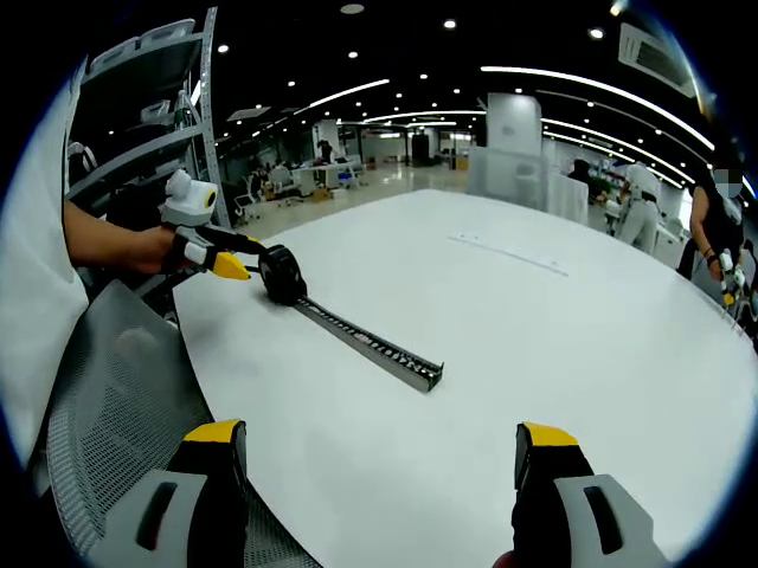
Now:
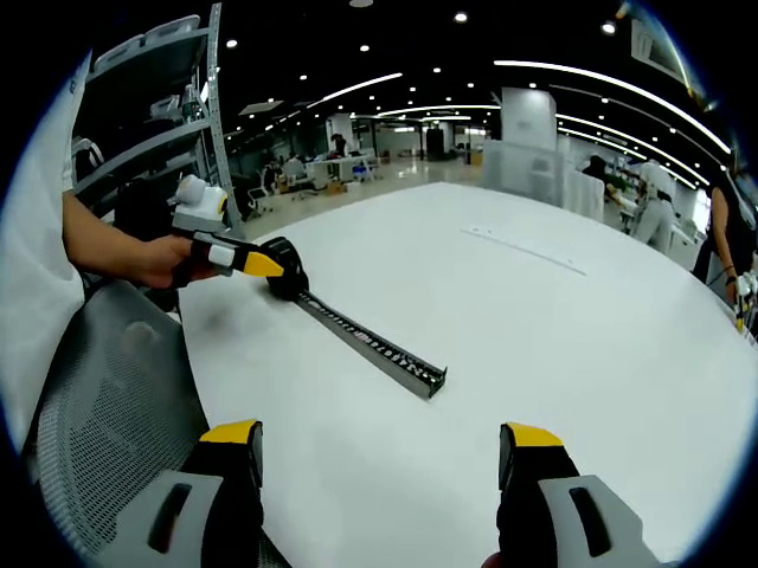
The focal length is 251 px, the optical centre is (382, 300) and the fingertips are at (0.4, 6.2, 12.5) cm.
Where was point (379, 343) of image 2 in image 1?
[379, 344]
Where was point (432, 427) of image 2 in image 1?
[431, 422]
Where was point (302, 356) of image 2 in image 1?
[306, 358]
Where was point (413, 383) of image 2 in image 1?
[413, 379]
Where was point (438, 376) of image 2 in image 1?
[436, 371]
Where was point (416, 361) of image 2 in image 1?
[414, 358]
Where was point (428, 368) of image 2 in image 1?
[426, 364]
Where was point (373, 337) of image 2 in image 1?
[373, 338]
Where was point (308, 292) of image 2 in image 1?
[307, 298]
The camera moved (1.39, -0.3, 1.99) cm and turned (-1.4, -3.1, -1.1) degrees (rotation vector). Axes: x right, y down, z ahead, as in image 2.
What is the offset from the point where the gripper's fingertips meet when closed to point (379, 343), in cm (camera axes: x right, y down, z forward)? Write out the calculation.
In image 1: (379, 344)
Lens distortion: small
Corrected for the turn = (379, 344) rotated by (1.4, 3.1, 1.1) degrees = (392, 338)
Disparity in x = 392 - 379 = 13 px
Pixels from centre = 392 - 382 = 10 px
Depth = (focal length * move right - pixels from centre * move ahead) / disparity = (251 * 1.39 - 10 * 1.99) / 13 = (348.89 - 19.9) / 13 = 328.99 / 13 = 25.3 cm
Right of the camera = (x - centre x) * depth / focal length = (379 - 382) * 25.3 / 251 = -0.3 cm
Down from the camera = (y - centre y) * depth / focal length = (343 - 300) * 25.3 / 251 = 4.3 cm
Offset = (right, down, depth) - fingertips = (-0.3, 4.3, 25.3) - (0.4, 6.2, 12.5) = (-0.7, -1.9, 12.8) cm
Between the fingers? no
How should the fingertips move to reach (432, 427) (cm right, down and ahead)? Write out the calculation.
In image 1: (431, 422)
Lens distortion: too large to triangulate
Estimated depth ≈ 18.4 cm
Right of the camera ≈ 4.1 cm
Down from the camera ≈ 10.5 cm
Offset = (right, down, depth) - fingertips = (4.1, 10.5, 18.4) - (0.4, 6.2, 12.5) = (3.7, 4.3, 5.9) cm
Between the fingers? no
